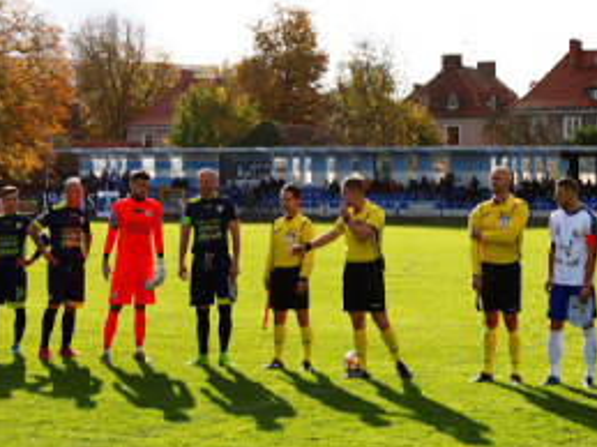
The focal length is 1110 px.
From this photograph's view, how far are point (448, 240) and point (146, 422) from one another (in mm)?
26411

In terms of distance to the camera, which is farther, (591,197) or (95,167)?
(95,167)

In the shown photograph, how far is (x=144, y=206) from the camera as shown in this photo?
12.7 meters

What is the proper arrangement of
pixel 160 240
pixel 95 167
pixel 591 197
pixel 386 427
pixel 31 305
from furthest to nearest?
pixel 95 167 > pixel 591 197 > pixel 31 305 > pixel 160 240 > pixel 386 427

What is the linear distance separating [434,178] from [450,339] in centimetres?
4131

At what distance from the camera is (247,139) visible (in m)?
75.9

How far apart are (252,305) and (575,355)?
6.89 meters

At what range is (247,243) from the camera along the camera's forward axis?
114 feet

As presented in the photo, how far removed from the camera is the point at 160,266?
12.4 metres

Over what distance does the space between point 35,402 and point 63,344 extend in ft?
9.25

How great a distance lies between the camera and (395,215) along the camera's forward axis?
164ft

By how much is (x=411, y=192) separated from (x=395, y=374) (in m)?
40.7

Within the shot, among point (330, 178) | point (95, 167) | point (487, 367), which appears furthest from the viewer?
point (95, 167)

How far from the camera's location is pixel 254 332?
1496 centimetres

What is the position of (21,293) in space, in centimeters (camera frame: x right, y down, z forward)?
(-309, 83, 1367)

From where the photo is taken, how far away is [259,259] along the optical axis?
28.5 meters

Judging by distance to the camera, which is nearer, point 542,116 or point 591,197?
point 591,197

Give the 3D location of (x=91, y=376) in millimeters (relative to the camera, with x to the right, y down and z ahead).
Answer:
(-2053, 1577, 11929)

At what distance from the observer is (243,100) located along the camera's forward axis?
7946 cm

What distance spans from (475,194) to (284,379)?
38799 mm

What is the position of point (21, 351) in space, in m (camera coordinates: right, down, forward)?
(-3.16, 1.52, 13.91)

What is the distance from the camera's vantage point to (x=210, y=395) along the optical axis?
420 inches

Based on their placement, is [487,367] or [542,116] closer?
[487,367]
